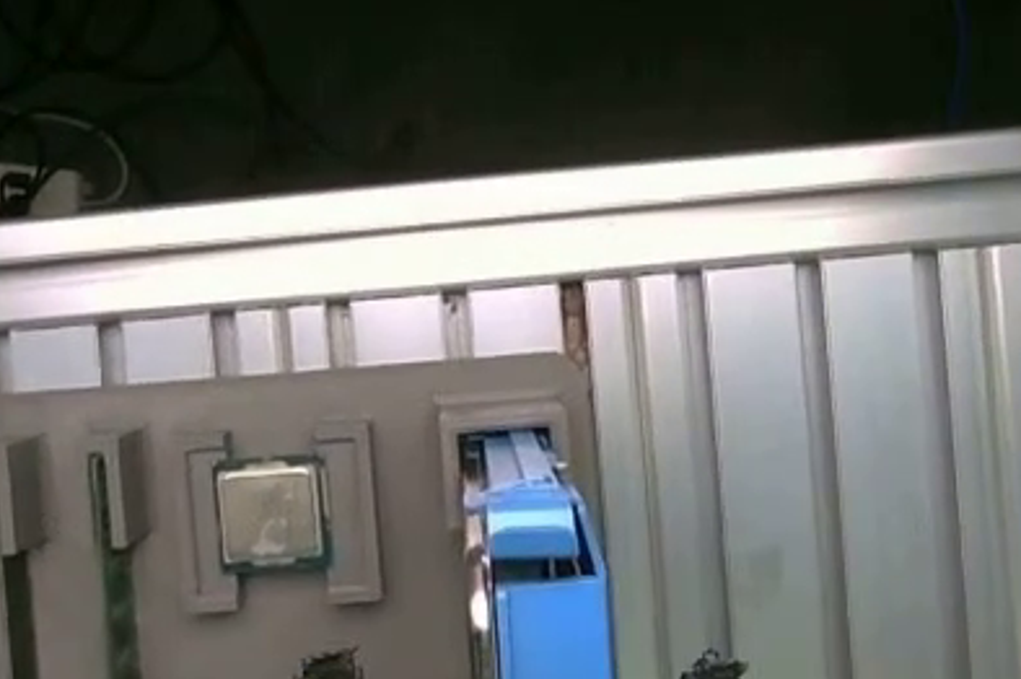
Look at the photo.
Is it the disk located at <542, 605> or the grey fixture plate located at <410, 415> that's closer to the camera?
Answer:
The disk
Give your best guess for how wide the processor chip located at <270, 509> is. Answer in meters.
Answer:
0.035 meters
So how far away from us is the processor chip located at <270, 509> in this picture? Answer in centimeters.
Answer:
33.0 centimeters
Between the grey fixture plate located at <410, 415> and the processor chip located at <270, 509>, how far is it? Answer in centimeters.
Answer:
5.4 centimeters
